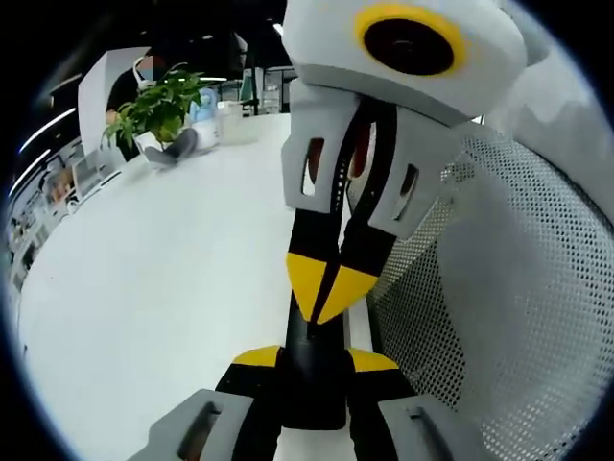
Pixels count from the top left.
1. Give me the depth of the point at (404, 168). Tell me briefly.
0.080 m from the camera.
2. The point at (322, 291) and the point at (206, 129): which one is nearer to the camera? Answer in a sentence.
That would be the point at (322, 291).
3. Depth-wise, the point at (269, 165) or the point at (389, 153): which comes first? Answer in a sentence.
The point at (389, 153) sits closer.
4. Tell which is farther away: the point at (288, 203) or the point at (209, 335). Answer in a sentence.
The point at (209, 335) is further.
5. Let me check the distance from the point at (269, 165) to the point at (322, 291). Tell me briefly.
0.339 m or so.
